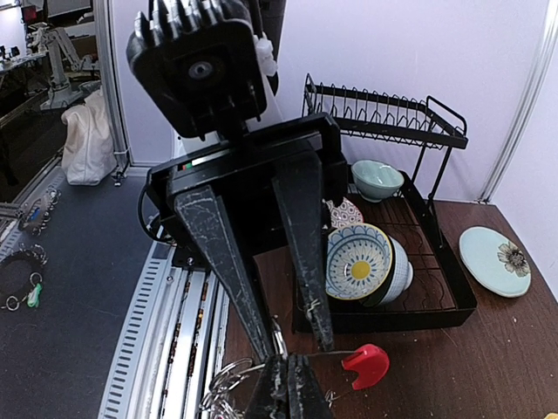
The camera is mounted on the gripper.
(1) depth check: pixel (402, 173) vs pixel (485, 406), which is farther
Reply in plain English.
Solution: Pixel (402, 173) is farther.
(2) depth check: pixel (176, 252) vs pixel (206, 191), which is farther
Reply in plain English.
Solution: Pixel (176, 252) is farther.
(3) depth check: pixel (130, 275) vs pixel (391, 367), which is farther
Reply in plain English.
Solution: Pixel (130, 275) is farther.
